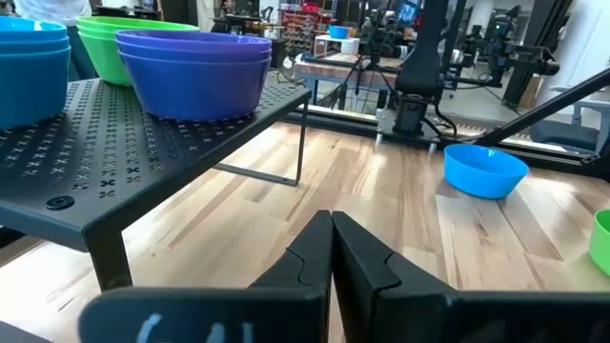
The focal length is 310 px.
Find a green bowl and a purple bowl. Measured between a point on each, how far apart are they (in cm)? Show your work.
Green bowl: at (102, 48), depth ≈ 29.8 cm
Purple bowl: at (200, 42), depth ≈ 20.6 cm
Difference across the image ≈ 13.3 cm
Depth difference = 29.8 - 20.6 = 9.2 cm
Straight-line distance = sqrt(difference across the image^2 + depth difference^2) = sqrt(13.3^2 + 9.2^2) = 16.2 cm
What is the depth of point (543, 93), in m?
3.370
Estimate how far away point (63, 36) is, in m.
0.201
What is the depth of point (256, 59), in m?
0.239
